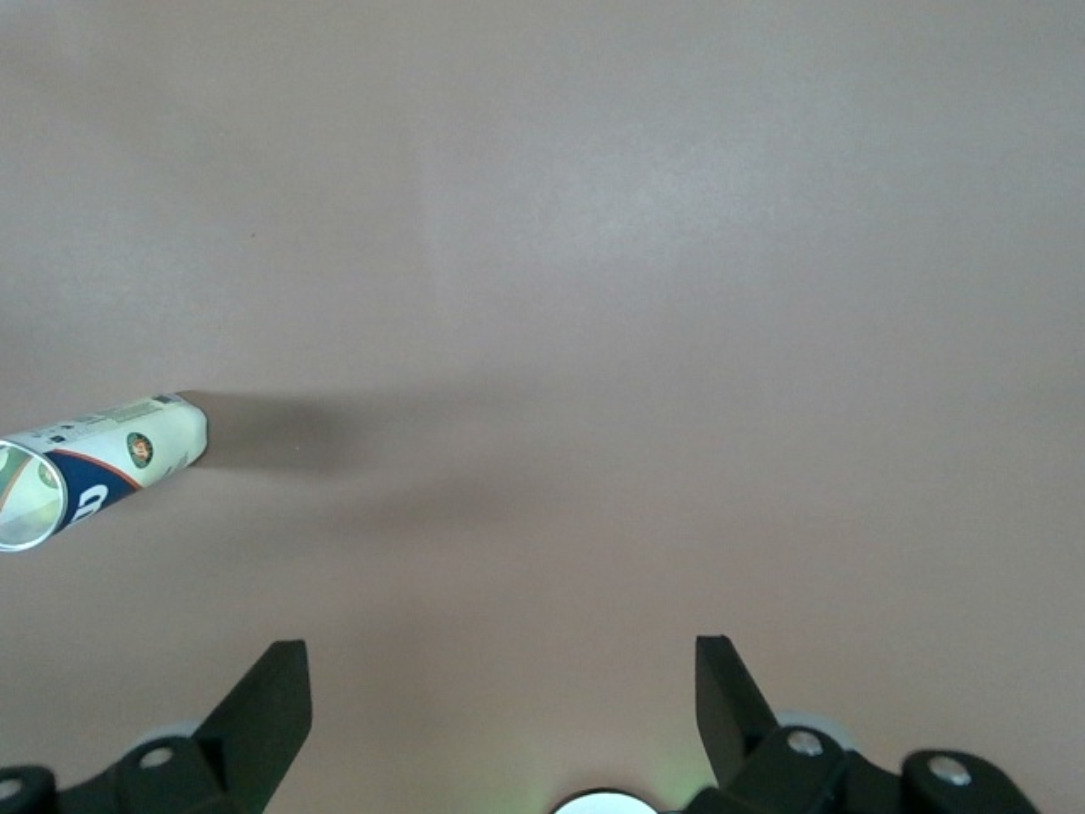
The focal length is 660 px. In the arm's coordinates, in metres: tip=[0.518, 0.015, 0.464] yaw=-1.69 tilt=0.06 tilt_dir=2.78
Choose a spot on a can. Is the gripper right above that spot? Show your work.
Can: at (65, 470)
Going straight down, the gripper lands at: (537, 385)
Error right in the picture ~ -0.311 m
Error up in the picture ~ -0.024 m
Picture right, in the arm's axes = (cos(yaw), sin(yaw)) = (cos(-1.69), sin(-1.69)) = (-0.119, -0.993)
Picture up, in the arm's axes = (-sin(yaw), cos(yaw)) = (0.993, -0.119)
Move = error right * picture right + error up * picture up = -0.311 * (-0.119, -0.993) + (-0.024) * (0.993, -0.119) = (0.013, 0.312) m
New position = tip + move = (0.518, 0.015) + (0.013, 0.312) = (0.531, 0.327) m
Length of the move = sqrt(0.013**2 + 0.312**2) = 0.312 m
Lined up (within 0.02 m)? 0.312 >= 0.02, so no
